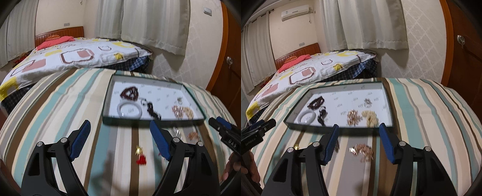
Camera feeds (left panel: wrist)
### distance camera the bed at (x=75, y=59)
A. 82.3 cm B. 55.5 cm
B

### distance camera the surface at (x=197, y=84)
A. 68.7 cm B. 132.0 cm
A

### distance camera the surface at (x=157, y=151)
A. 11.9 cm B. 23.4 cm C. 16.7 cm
C

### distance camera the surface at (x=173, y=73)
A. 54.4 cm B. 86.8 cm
B

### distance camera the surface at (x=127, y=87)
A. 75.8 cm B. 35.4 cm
B

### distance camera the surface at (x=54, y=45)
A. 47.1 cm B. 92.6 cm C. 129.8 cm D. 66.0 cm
C

